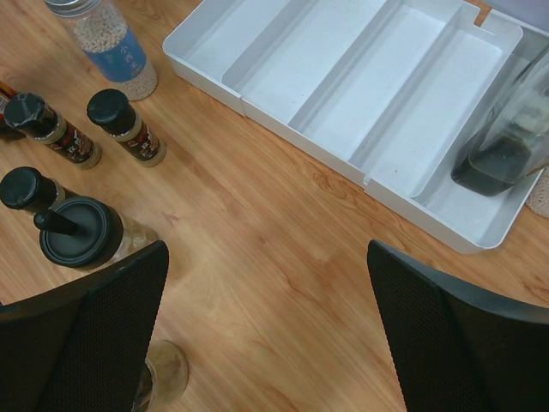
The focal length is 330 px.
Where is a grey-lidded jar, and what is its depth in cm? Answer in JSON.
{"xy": [98, 26], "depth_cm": 33.5}
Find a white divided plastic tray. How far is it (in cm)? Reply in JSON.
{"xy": [378, 86], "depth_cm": 41.6}
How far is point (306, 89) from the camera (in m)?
0.423
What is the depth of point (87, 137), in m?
0.401
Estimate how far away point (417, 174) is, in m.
0.378
